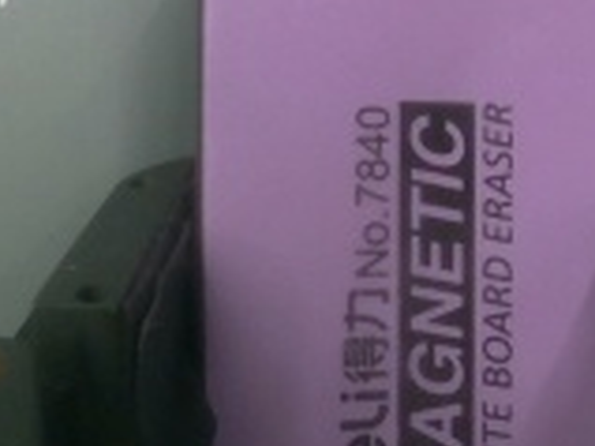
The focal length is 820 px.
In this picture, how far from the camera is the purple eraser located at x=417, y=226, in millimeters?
~80 millimeters
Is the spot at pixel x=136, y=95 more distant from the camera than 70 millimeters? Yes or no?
yes
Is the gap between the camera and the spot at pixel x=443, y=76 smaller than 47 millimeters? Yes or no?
no
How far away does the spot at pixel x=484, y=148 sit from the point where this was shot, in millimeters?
~81 millimeters
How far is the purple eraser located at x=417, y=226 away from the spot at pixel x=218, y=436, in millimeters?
~27 millimeters
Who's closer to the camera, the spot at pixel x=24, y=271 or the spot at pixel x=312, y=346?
the spot at pixel x=312, y=346
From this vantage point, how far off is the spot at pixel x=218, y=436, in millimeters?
~78 millimeters
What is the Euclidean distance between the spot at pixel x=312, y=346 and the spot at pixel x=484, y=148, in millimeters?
~26 millimeters
